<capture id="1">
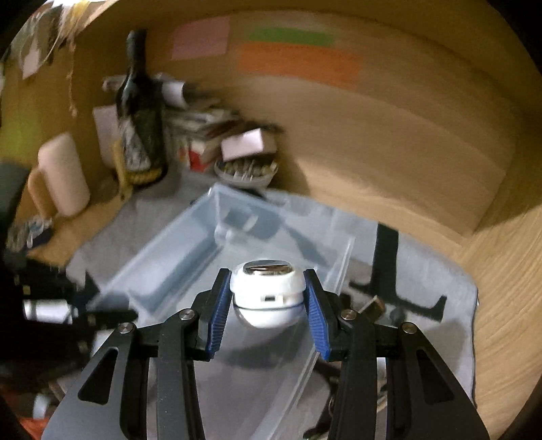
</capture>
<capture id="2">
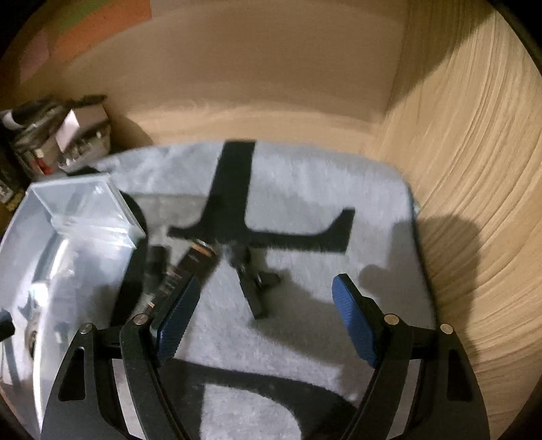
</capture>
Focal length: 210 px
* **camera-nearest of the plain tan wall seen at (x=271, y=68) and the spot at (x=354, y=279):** the spot at (x=354, y=279)
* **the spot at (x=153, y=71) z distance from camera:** 19 cm
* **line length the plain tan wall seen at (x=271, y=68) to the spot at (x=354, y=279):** 25 cm
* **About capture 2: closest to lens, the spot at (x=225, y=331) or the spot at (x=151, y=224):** the spot at (x=225, y=331)
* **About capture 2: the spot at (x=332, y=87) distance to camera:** 21 cm
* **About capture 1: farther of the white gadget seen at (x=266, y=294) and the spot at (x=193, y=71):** the spot at (x=193, y=71)
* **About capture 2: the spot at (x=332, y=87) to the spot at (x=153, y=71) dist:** 24 cm
